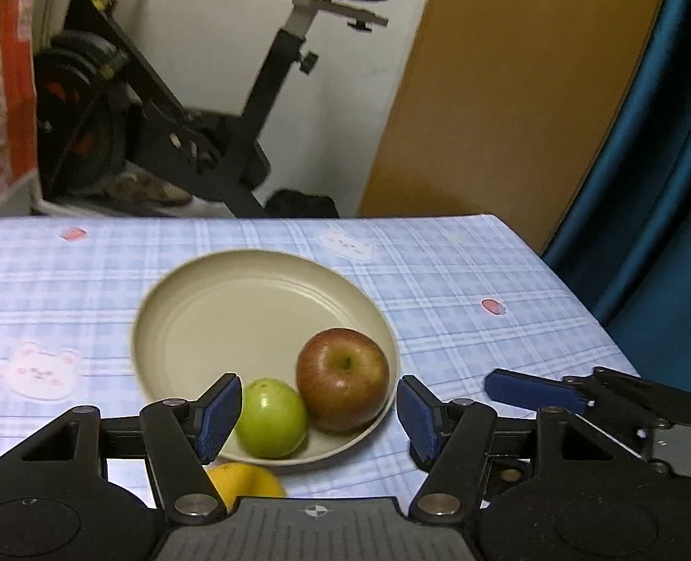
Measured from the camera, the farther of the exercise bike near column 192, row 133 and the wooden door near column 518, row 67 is the exercise bike.
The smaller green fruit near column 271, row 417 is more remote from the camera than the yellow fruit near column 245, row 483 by 4 cm.
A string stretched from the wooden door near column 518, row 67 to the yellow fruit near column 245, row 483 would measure 54 cm.
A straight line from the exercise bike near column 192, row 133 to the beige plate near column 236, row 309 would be 54 cm long.
